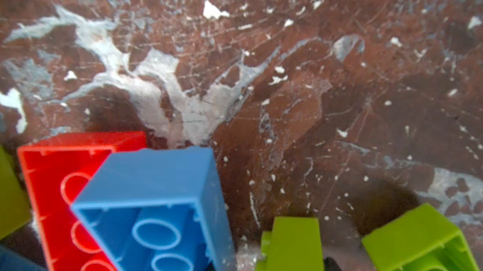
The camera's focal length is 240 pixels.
Does the hand show up to the left of the blue lego @ (x=154, y=222) in the frame?
No.
What's the sideways direction that gets the gripper in line with the green lego @ (x=418, y=248)?
right
If a person nudged the red lego @ (x=62, y=160) into line with the gripper, toward which side of the image would they nudge it?
right
In the camera image, is the green lego @ (x=418, y=248) up or down from the red lego @ (x=62, y=160)?
down
